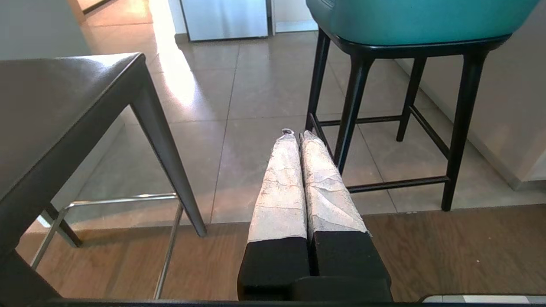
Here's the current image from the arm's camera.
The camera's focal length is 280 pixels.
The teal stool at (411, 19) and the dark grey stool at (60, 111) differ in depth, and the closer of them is the dark grey stool.
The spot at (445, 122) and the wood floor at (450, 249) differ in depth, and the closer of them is the wood floor at (450, 249).
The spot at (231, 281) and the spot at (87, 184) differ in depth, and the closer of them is the spot at (231, 281).
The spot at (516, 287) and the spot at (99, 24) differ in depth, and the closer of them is the spot at (516, 287).
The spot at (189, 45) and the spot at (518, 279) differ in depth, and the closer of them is the spot at (518, 279).
